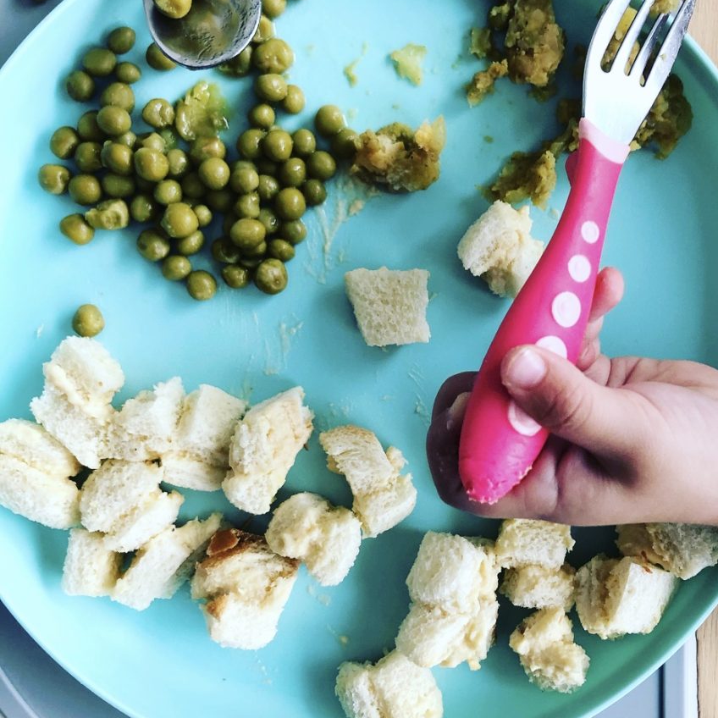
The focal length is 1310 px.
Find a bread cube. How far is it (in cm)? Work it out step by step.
Location: (266, 450)
Endpoints: (238, 506), (297, 386)
Apparent span = √((297 − 238)² + (506 − 386)²) = 134 px
True span ≈ 3.6 cm
Distance from the camera = focal length × true span ÷ apparent span = 1310 × 3.6 ÷ 134 = 35.2 cm
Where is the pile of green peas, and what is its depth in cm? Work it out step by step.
Location: (197, 168)
Endpoints: (49, 145), (325, 181)
Apparent span = √((325 − 49)² + (181 − 145)²) = 278 px
True span ≈ 7.7 cm
Distance from the camera = focal length × true span ÷ apparent span = 1310 × 7.7 ÷ 278 = 36.3 cm
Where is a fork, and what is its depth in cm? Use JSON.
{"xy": [576, 234], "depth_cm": 31.3}
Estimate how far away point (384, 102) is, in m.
0.375
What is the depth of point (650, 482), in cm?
31.3
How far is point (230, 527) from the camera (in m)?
0.369
